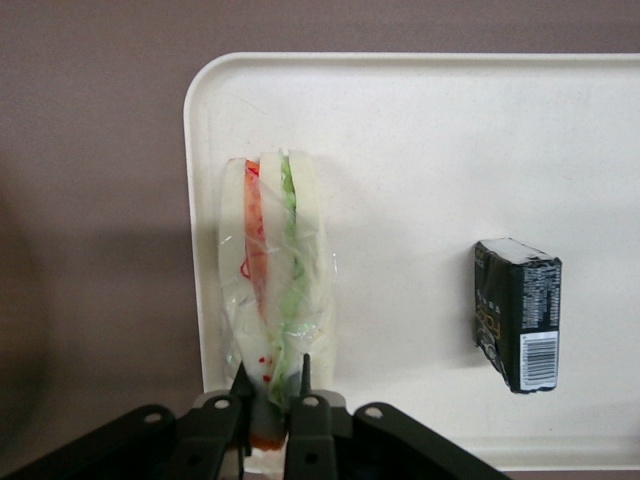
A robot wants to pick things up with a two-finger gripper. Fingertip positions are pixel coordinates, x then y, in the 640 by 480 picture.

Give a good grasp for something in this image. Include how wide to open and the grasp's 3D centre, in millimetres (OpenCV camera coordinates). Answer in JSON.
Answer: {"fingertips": [[454, 318], [564, 293]], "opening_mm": 67, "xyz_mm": [112, 37, 232]}

